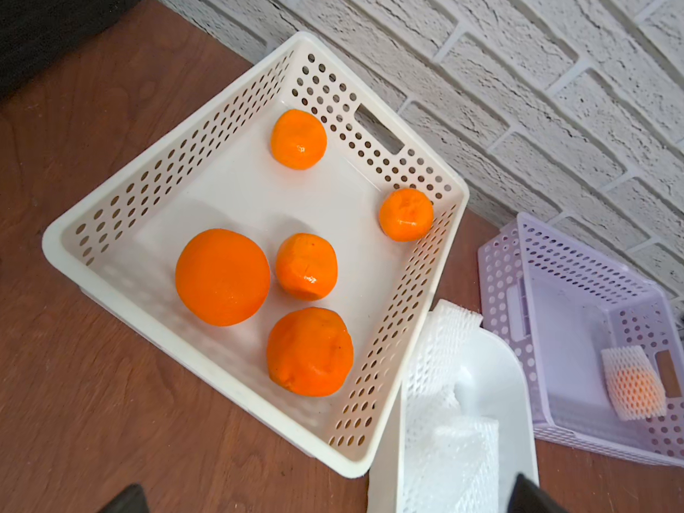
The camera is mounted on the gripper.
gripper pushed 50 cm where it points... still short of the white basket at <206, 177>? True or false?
False
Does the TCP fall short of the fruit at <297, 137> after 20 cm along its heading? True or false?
True
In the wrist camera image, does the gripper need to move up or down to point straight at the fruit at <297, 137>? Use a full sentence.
To be aimed dead at the fruit at <297, 137>, I should move in my camera view up.
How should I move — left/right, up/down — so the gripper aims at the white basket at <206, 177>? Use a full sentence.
To face the white basket at <206, 177> head-on, the hand should translate 12.8 cm left and 1.0 cm up.
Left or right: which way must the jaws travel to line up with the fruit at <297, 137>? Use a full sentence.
To bring the tool in line with the fruit at <297, 137>, nudge it left.
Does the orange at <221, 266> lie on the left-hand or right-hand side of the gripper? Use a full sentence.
Aligning the TCP with the orange at <221, 266> requires a shift to the left.
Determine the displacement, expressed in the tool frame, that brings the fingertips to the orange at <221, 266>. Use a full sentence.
In the end effector's own frame, reaching the orange at <221, 266> takes a move of 8.7 cm left, 3.1 cm down and 20.2 cm forward.
